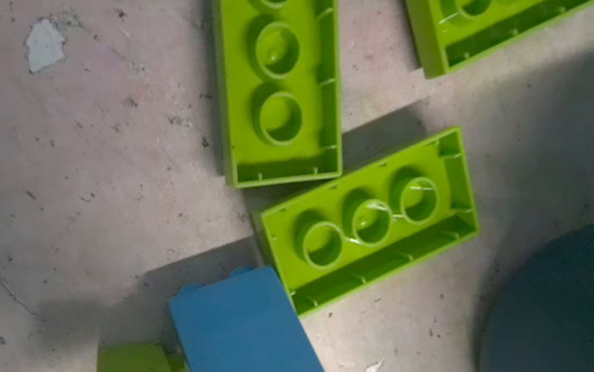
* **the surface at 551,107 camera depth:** 0.19 m.
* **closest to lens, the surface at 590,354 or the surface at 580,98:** The surface at 590,354.
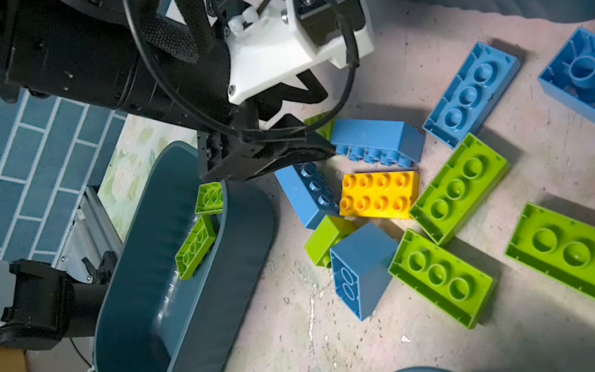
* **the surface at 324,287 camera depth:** 0.31 m.
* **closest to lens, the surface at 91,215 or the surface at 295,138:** The surface at 295,138.
